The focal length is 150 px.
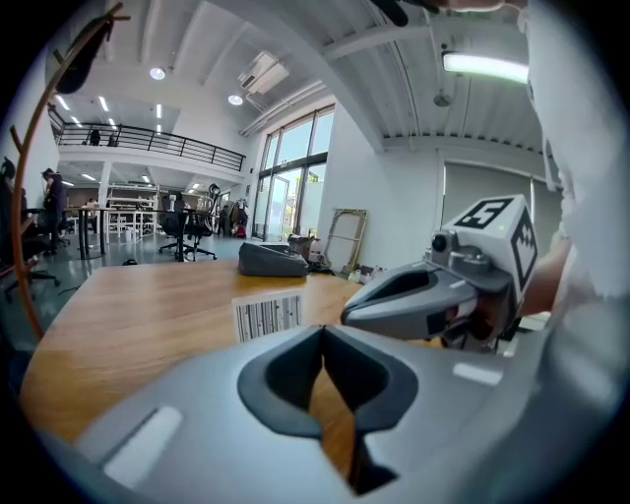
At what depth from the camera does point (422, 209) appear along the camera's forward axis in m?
2.09

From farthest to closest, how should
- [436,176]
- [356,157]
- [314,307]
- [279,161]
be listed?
[279,161]
[356,157]
[436,176]
[314,307]

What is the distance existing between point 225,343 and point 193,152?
692.1 centimetres

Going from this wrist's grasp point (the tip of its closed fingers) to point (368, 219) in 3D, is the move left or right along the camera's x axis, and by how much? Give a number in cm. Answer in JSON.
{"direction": "right", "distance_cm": 92.6}

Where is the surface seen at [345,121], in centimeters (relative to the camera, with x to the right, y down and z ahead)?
(62.3, -302.5, 275.3)

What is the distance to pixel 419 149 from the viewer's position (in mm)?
1979

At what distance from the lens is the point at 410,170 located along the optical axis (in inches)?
84.02

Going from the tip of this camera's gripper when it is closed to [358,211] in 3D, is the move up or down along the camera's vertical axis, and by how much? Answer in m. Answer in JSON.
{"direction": "up", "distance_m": 0.832}

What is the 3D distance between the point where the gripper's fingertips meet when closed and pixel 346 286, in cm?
54.8

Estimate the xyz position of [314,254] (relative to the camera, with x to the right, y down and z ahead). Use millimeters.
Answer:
(-75, 48, 3176)

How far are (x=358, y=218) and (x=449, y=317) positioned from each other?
279.8cm

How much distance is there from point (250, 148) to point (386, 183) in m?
5.83

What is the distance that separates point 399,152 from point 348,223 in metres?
1.66

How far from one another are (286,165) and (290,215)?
1.61 m

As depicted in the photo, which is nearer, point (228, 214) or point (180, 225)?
point (180, 225)

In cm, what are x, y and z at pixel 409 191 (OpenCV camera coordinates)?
(155.7, -103.2, 218.4)

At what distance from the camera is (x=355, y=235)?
2.70 m

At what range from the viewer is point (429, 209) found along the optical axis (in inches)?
79.91

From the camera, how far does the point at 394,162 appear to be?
7.485 ft

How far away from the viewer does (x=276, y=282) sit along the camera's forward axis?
22.66 inches

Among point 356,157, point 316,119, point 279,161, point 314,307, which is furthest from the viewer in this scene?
point 279,161

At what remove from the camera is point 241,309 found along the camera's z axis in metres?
0.15

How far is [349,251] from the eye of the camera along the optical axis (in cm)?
272.2

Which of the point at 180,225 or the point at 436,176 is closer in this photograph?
the point at 180,225

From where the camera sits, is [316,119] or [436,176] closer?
[436,176]

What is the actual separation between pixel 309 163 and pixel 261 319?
4.32 metres

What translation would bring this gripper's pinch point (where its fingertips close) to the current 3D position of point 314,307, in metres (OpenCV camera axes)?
(-0.018, 0.112, 0.318)
